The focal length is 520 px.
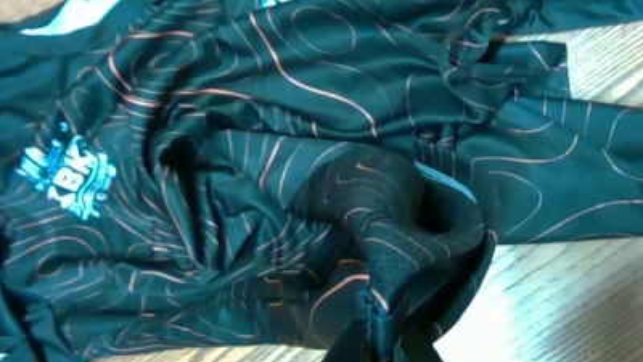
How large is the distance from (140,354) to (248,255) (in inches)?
4.72

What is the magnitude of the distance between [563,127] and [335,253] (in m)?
0.161

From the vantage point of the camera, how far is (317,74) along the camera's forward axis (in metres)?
0.352

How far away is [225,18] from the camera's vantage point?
0.377m

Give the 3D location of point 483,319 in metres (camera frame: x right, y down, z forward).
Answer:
(0.104, 0.089, 0.330)

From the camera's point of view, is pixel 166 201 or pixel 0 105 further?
pixel 0 105

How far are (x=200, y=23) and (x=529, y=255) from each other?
27.7 cm

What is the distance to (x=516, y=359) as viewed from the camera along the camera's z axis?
32.4cm

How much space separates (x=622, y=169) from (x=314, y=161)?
186 millimetres

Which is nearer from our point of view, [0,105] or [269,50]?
[269,50]

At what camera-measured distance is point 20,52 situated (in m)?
0.435

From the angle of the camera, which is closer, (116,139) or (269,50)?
(269,50)

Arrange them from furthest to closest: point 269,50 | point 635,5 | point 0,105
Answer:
point 0,105
point 269,50
point 635,5

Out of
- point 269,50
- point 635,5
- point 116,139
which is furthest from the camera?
point 116,139

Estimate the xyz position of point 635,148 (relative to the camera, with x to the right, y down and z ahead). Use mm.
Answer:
(182, -18, 282)

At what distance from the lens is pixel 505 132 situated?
1.014 feet

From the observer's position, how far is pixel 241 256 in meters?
0.376

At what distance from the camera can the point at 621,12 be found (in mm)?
292

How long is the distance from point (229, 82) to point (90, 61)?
0.393ft

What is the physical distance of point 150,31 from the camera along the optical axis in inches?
15.22

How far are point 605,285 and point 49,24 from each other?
0.447 m

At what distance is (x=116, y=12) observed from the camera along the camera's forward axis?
15.88 inches

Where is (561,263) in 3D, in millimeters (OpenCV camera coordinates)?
(150, 52, 313)
